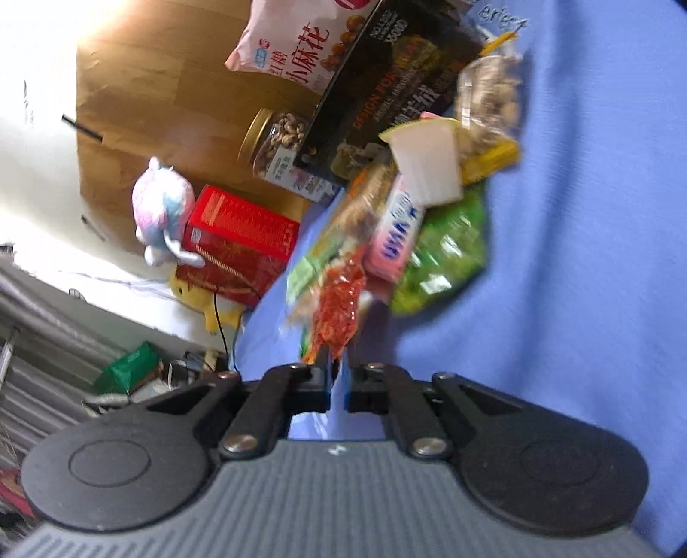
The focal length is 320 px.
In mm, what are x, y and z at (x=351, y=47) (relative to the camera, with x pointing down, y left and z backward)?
(-167, -12, -191)

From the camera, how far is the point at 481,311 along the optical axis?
0.423 feet

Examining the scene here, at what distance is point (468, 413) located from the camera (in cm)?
6.5

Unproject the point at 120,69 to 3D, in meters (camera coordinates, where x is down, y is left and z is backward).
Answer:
(-0.345, 0.360, -0.360)

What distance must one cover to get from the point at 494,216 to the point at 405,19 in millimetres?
148

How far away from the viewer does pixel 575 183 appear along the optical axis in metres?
0.096

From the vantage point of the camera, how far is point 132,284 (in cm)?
86.1

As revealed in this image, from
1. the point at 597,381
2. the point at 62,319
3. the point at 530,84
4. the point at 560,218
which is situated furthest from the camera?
the point at 62,319

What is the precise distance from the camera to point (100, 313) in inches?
31.89

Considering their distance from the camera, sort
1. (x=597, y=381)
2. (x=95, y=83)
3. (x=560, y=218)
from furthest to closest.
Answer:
(x=95, y=83)
(x=560, y=218)
(x=597, y=381)

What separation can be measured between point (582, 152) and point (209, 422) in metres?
0.157

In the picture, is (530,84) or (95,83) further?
(95,83)

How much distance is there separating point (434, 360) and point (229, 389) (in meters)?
0.105

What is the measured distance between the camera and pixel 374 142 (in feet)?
0.865

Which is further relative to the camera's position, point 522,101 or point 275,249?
point 275,249

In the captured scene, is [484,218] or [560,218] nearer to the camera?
[560,218]

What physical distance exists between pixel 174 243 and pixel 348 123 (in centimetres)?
38.6

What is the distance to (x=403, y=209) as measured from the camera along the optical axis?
189mm

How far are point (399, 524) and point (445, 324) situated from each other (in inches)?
4.87

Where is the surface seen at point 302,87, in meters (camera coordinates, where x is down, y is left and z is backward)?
(-0.276, 0.048, -0.410)

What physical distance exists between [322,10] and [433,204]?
27.2 centimetres

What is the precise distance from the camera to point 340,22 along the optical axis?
26.6cm

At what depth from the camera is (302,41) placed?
297 mm
